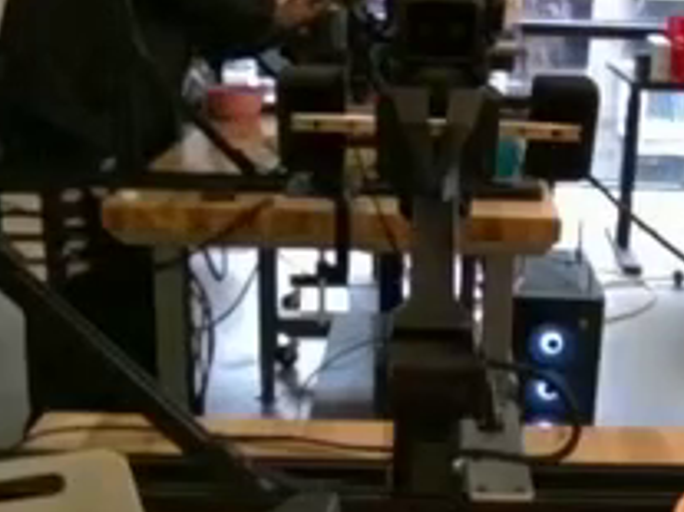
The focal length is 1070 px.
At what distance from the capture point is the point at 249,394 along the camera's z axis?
294.4 cm

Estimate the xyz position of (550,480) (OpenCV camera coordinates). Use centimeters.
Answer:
(17.0, 18.2, 85.3)

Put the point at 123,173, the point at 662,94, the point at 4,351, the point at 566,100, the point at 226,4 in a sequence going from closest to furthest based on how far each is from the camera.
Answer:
the point at 566,100 < the point at 4,351 < the point at 226,4 < the point at 123,173 < the point at 662,94

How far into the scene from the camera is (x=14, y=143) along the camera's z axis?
195.6cm

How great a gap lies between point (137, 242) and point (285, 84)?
1.307m

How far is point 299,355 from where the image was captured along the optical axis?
3.199m

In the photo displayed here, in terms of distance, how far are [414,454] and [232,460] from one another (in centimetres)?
14.0

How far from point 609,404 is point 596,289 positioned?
562 millimetres

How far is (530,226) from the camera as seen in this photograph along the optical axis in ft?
5.711

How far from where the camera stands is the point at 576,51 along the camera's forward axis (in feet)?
15.421

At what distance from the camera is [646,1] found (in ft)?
15.257

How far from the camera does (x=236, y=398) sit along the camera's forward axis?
2.900m

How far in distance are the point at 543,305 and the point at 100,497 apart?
75.04 inches

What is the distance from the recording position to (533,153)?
65.2 centimetres

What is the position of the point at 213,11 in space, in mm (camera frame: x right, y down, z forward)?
(-202, -392, 1837)

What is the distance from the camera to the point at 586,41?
467.6 cm

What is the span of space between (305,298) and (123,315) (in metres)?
1.297

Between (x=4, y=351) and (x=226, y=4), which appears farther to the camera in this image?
(x=226, y=4)

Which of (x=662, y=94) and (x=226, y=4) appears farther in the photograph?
(x=662, y=94)

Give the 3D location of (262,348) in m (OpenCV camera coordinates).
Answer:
(-0.212, 0.261, 3.036)

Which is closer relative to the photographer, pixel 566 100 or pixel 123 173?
pixel 566 100

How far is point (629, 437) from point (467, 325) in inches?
9.55

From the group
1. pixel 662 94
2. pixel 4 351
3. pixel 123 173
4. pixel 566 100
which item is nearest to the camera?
pixel 566 100
